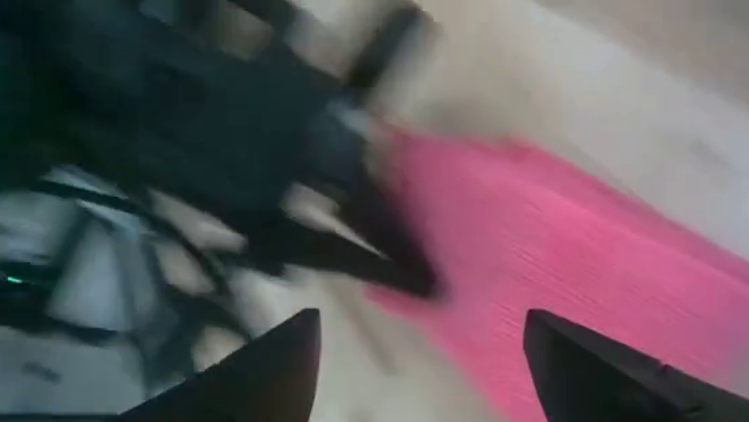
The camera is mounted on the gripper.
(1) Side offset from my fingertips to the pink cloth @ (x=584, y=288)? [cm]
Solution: 6.6 cm to the right.
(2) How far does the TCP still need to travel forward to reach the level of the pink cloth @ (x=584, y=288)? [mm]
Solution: About 55 mm.
